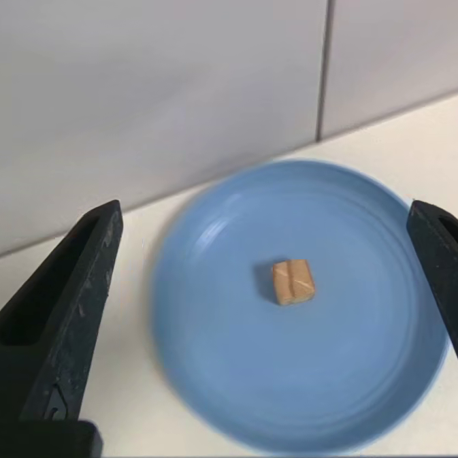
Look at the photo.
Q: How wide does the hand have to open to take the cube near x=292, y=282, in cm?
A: Close to 2.9 cm.
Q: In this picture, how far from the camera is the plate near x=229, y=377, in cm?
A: Close to 30.8 cm.
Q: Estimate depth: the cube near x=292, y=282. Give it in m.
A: It's 0.311 m away.
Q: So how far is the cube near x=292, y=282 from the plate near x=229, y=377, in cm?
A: I'd say 8.0 cm.
